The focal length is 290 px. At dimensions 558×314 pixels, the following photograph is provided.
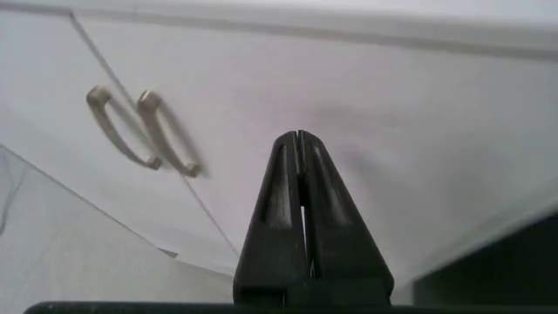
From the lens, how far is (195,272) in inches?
32.91

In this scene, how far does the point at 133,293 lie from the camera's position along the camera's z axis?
31.73 inches

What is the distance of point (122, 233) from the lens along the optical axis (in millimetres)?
905

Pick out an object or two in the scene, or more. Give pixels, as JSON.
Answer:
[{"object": "handles", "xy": [159, 133]}, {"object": "door panel", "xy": [392, 131]}]
